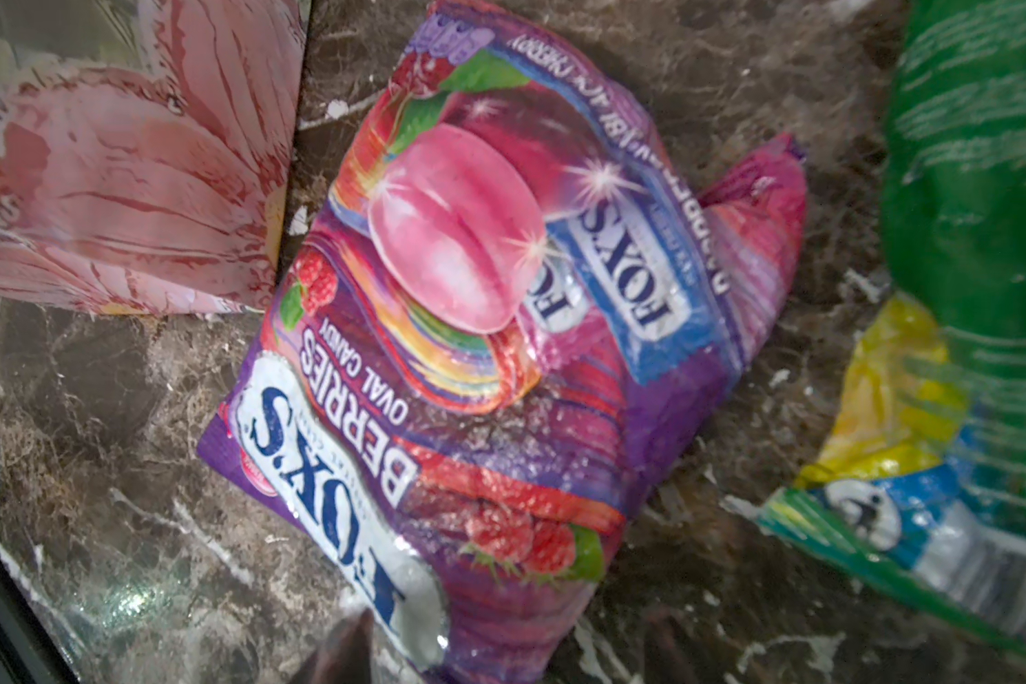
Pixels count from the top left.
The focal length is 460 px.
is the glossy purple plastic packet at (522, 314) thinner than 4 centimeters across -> no
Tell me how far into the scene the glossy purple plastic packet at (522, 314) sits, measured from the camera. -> Roughly 8.6 centimeters from the viewpoint.
